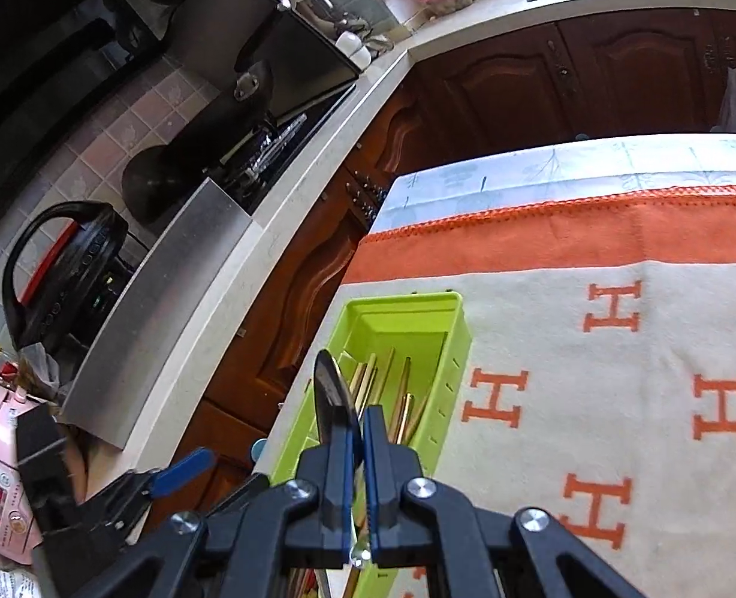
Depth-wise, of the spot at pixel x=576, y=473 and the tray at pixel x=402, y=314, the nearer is the spot at pixel x=576, y=473.
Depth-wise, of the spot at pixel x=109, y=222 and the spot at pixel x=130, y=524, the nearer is the spot at pixel x=130, y=524.
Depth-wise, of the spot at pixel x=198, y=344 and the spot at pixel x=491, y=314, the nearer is the spot at pixel x=491, y=314.
